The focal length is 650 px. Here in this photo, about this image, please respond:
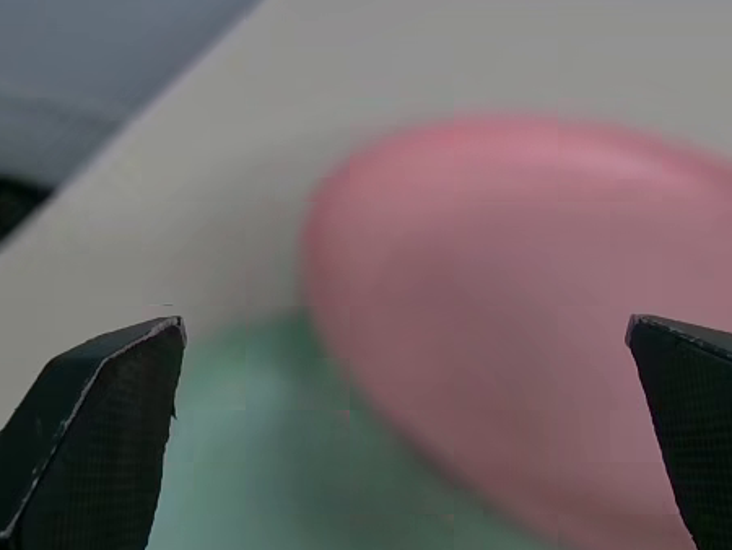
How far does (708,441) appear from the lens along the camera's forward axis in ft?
0.27

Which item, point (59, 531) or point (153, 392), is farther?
point (153, 392)

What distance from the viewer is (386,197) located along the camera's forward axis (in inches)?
9.36

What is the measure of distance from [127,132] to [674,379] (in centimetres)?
27.2

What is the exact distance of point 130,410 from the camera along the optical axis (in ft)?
0.26

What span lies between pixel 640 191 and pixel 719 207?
29 mm

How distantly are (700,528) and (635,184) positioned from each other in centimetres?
19.9

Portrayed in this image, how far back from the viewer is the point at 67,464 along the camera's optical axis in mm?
63

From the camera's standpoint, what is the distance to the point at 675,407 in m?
0.09

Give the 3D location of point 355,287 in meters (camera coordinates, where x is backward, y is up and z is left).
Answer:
(-0.206, -0.004, 0.003)

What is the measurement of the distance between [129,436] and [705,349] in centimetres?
7.3

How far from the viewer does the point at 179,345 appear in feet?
0.33

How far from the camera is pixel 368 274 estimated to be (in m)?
0.21

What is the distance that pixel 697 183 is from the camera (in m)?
0.25

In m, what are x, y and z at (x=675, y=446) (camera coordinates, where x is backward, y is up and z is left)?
(-0.089, -0.024, -0.043)

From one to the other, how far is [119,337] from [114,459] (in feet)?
0.06

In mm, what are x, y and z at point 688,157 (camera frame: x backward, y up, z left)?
(-252, 46, -125)

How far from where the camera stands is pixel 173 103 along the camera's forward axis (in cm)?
31.5

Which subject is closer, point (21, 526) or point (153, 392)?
point (21, 526)
